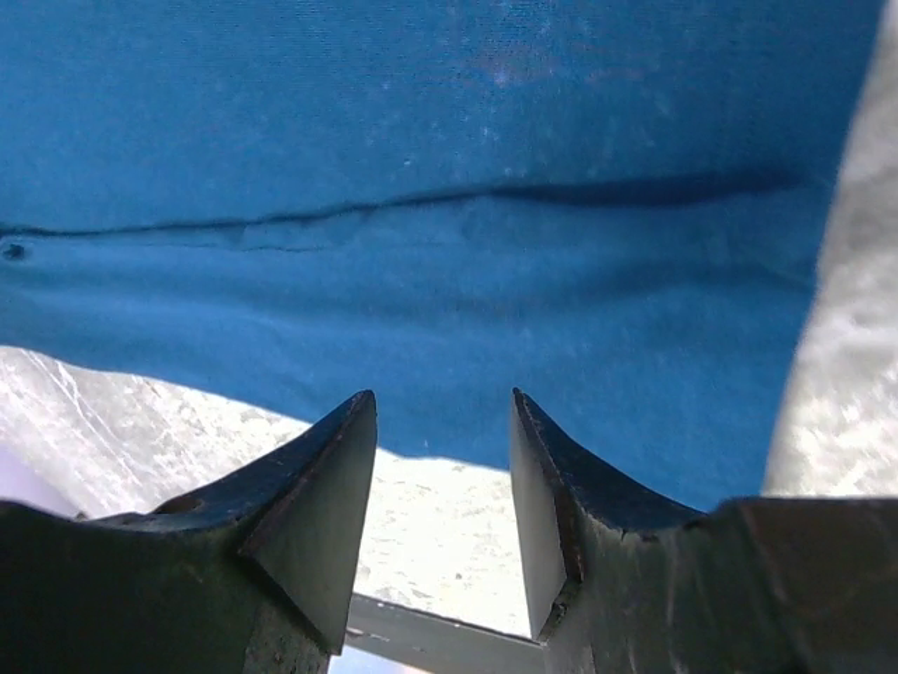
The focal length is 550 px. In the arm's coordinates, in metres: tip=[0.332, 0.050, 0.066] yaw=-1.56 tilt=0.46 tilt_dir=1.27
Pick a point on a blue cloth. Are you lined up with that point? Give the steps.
Blue cloth: at (278, 204)
Going straight down, the gripper lands at: (516, 288)
Gap right in the picture ≈ -0.095 m
Gap up in the picture ≈ 0.011 m
Picture right, in the arm's axes = (cos(yaw), sin(yaw)) = (cos(-1.56), sin(-1.56)) = (0.011, -1.000)
Picture up, in the arm's axes = (-sin(yaw), cos(yaw)) = (1.000, 0.011)
Move = gap right × picture right + gap up × picture up = -0.095 × (0.011, -1.000) + 0.011 × (1.000, 0.011) = (0.010, 0.095) m
Target = tip + move = (0.332, 0.050) + (0.010, 0.095) = (0.342, 0.145) m
Distance to move = √(0.010² + 0.095²) = 0.096 m
Lined up (within 0.02 m)? 0.096 ≥ 0.02, so no
